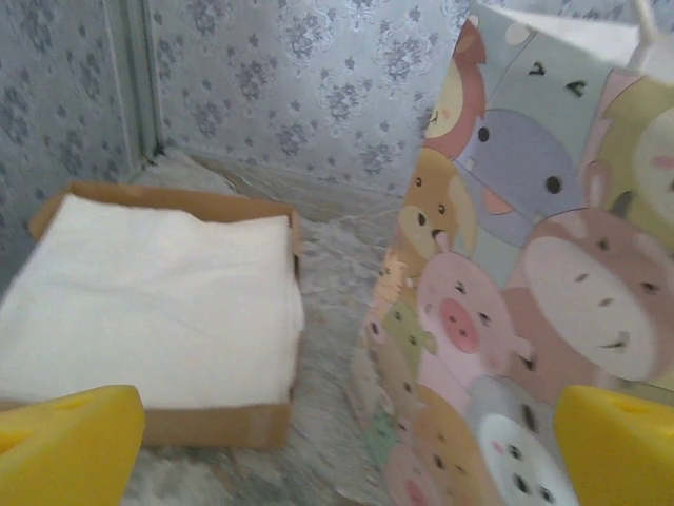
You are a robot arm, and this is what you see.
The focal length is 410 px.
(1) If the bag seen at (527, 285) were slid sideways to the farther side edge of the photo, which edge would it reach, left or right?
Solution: Left
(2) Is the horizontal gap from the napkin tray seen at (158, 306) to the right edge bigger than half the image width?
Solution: Yes
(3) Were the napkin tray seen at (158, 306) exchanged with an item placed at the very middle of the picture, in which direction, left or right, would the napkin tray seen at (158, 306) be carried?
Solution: Right
